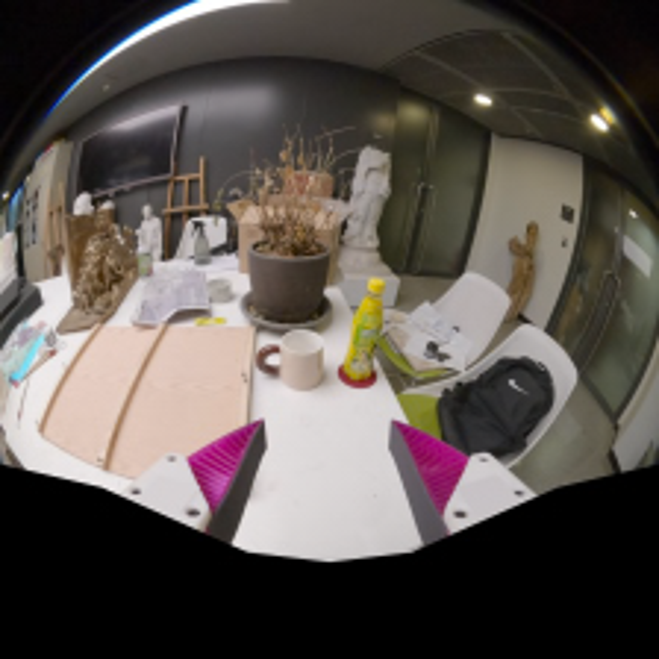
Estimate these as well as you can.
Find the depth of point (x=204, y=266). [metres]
1.046

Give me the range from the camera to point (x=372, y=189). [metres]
2.086

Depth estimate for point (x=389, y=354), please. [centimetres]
116.6

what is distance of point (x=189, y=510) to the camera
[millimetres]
61

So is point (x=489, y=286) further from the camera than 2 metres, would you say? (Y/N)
N

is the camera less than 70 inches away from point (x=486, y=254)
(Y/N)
N

